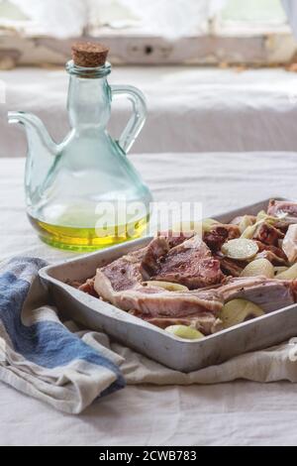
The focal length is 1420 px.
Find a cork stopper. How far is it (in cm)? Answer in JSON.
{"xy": [89, 54], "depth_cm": 126.5}
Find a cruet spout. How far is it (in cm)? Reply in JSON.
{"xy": [36, 155], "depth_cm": 133.4}
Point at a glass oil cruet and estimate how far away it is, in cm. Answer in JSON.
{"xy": [86, 164], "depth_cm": 132.2}
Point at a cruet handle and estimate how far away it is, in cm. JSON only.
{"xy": [135, 117], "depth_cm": 135.8}
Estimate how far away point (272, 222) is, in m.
1.239
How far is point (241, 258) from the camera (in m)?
1.175
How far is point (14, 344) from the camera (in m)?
1.112
